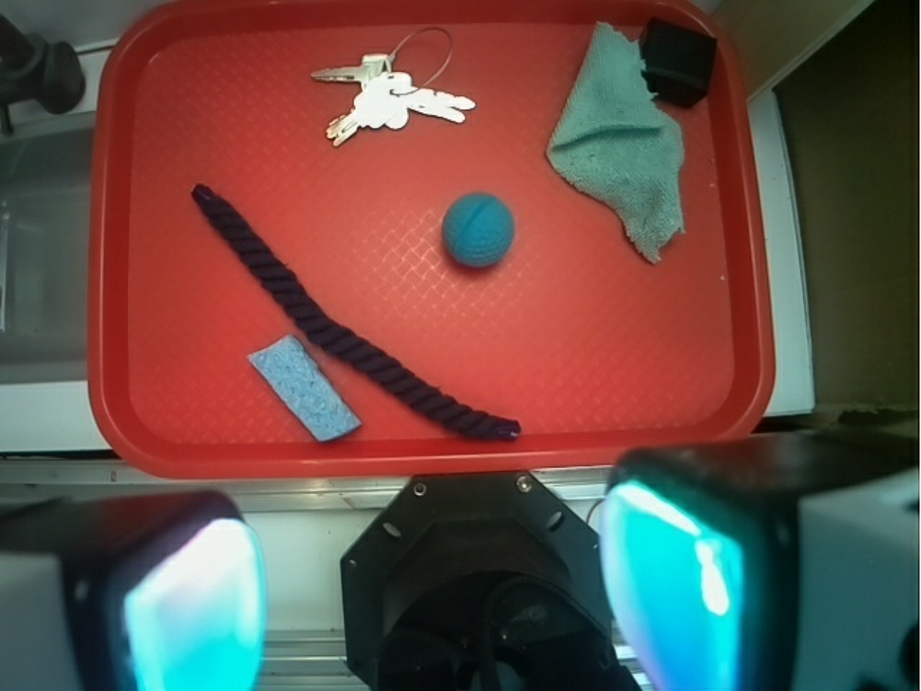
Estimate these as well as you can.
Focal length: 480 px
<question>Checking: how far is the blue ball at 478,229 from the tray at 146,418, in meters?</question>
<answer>About 0.224 m.</answer>
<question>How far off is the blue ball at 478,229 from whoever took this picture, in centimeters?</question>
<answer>About 25.2 cm.</answer>
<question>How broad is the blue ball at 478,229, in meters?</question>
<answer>About 0.039 m.</answer>
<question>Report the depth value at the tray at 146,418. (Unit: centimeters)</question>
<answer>About 27.7 cm.</answer>
